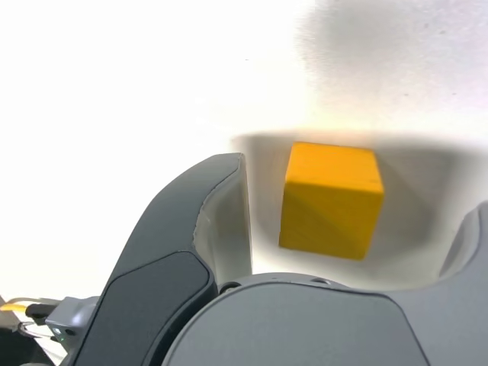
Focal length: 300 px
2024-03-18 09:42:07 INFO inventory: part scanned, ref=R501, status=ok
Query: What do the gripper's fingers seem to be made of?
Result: Grey plastic, by the look of it
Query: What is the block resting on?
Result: A white surface
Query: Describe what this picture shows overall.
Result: A grey gripper reaches in from the bottom of the view, with an orange-yellow block sitting between its fingers. The surface around it is white and very brightly lit, with some soft shadows. A few cables and a small dark part show in the bottom left corner.
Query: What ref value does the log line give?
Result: R501
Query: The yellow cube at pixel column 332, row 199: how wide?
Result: 1.6 in
